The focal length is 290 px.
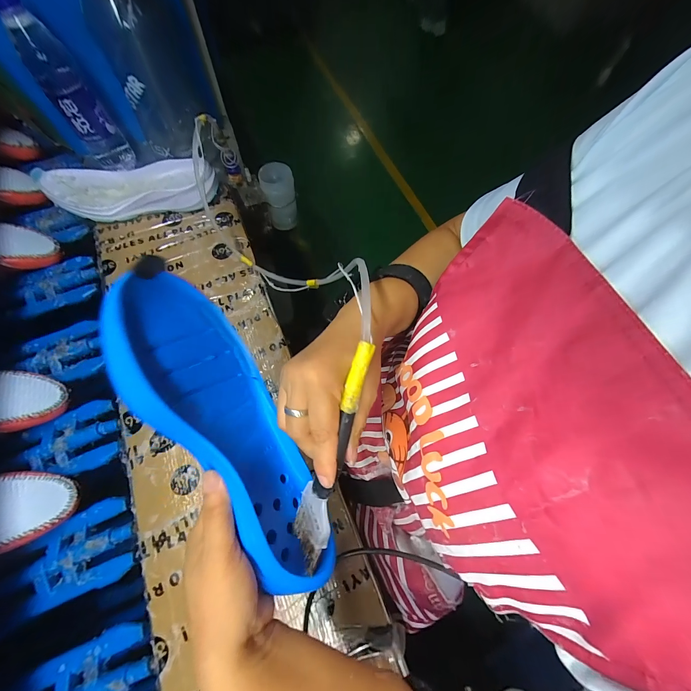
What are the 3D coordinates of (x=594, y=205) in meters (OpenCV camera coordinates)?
(0.146, -0.082, 0.172)

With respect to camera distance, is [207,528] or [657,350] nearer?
[657,350]

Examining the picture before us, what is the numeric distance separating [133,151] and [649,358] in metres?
0.794

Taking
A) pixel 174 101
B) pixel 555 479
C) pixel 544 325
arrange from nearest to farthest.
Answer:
1. pixel 555 479
2. pixel 544 325
3. pixel 174 101

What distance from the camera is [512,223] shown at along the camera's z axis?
0.192 metres

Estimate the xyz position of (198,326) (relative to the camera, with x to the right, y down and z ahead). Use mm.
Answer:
(-118, -16, 236)

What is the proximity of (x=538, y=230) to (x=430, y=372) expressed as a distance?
0.373 feet

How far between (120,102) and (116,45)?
9.0 centimetres

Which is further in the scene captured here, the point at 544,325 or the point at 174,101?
the point at 174,101

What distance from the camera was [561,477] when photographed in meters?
0.135

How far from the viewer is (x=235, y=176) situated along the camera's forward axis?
1.819 feet

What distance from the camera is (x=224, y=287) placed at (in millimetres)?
466

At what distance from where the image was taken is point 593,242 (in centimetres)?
16.2

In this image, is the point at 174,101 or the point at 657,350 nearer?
the point at 657,350

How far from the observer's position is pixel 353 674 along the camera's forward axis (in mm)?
189

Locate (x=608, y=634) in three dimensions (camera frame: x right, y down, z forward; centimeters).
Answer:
(11.3, 12.4, 12.6)

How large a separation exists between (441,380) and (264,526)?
0.548 feet

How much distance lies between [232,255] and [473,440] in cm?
45.6

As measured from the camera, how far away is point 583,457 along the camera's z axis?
0.130m

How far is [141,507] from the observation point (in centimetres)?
35.0

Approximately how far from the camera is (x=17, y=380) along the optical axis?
40.8cm

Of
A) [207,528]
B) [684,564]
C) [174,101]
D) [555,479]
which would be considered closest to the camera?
[684,564]

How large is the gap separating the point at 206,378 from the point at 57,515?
13.34 inches
